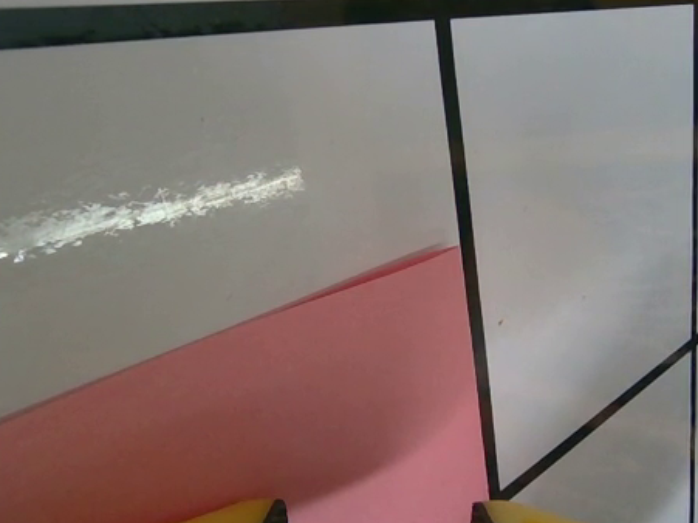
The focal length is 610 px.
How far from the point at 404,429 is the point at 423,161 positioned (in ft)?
0.16

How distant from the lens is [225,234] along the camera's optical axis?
8.5 centimetres

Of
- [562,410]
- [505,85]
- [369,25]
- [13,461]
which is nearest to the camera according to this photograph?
[13,461]

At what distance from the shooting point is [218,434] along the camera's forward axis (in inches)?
3.40

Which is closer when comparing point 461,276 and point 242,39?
point 242,39

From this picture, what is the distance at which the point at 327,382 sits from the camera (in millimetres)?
98

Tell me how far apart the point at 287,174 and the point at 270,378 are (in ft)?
0.10

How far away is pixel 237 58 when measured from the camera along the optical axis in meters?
0.08

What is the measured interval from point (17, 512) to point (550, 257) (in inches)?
4.26

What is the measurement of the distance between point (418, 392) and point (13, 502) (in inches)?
2.60

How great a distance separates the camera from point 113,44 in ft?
0.24

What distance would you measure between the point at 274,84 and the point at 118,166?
2.5cm

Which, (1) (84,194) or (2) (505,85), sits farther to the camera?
(2) (505,85)

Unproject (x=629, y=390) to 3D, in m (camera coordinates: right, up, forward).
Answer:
(0.077, -0.035, 0.163)

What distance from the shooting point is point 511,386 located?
129 millimetres

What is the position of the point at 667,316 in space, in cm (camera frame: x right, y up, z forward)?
(9.3, -1.6, 17.3)

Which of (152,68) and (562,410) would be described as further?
(562,410)

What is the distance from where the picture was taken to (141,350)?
3.10 inches

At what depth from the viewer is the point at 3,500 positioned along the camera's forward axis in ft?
0.23

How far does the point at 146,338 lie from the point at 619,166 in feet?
0.39

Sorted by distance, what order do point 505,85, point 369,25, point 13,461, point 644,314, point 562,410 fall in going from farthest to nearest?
point 644,314 > point 562,410 > point 505,85 > point 369,25 > point 13,461

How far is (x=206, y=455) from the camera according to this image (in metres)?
0.09

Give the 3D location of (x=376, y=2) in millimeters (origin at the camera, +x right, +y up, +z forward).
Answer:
(4, 40, 97)
